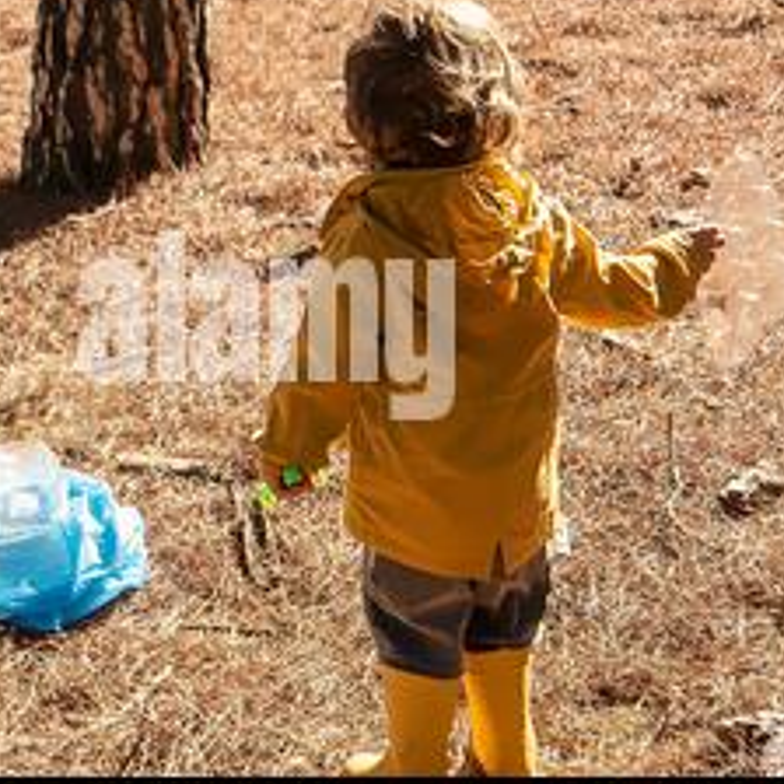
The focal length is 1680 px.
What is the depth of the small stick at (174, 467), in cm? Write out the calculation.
Endpoints: (115, 459), (233, 473)
Real size: about 34.3 cm
Apparent size = sqrt((233 - 115)^2 + (473 - 459)^2) = 119 px
Distance from the camera = focal length * real size / apparent size = 1680 * 34.3 / 119 = 484.2 cm
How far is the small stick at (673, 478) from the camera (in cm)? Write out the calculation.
Endpoints: (674, 411), (669, 546)
Real size: about 36.7 cm
Apparent size = sqrt((674 - 669)^2 + (546 - 411)^2) = 135 px
Distance from the camera = focal length * real size / apparent size = 1680 * 36.7 / 135 = 456.7 cm
